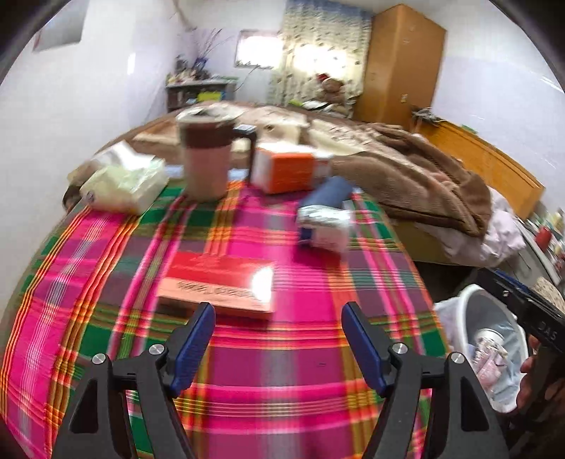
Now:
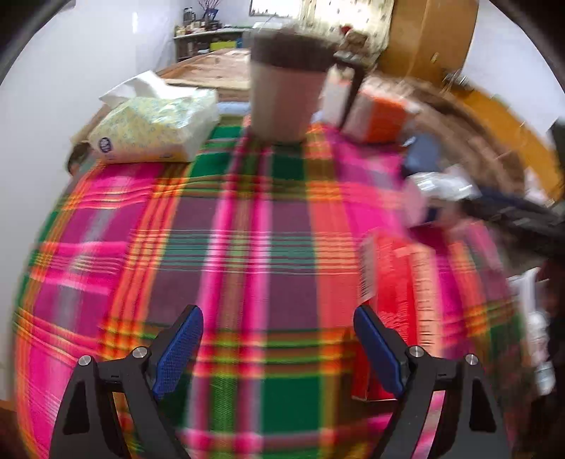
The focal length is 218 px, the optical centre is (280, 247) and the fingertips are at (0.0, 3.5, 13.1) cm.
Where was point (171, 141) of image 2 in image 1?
[128, 200]
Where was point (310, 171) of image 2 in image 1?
[217, 220]
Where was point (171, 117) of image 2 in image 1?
[129, 183]
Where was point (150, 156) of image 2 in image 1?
[117, 208]
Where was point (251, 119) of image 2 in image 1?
[187, 183]
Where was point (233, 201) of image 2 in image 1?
[159, 242]
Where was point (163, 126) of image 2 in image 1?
[123, 190]
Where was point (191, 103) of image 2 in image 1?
[143, 173]
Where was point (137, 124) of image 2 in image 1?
[109, 186]
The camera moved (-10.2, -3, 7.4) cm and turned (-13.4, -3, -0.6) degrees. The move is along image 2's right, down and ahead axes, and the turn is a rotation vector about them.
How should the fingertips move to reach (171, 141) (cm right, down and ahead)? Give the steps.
Same point in image 1: (128, 200)
Lens distortion: too large to triangulate
Depth by eye ≈ 16.0 cm
Right of the camera ≈ -9.7 cm
Down from the camera ≈ -9.5 cm
From the fingertips = (right, down, depth) - fingertips = (-9.7, -9.5, 16.0) - (0.0, 3.5, 13.1) = (-9.7, -13.0, 2.9) cm
Between the fingers? no
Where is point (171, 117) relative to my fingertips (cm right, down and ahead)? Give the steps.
Same point in image 1: (129, 183)
Lens distortion: too large to triangulate
Depth by eye ≈ 15.4 cm
Right of the camera ≈ -9.9 cm
Down from the camera ≈ -11.9 cm
From the fingertips = (right, down, depth) - fingertips = (-9.9, -11.9, 15.4) - (0.0, 3.5, 13.1) = (-9.9, -15.4, 2.3) cm
Between the fingers? no
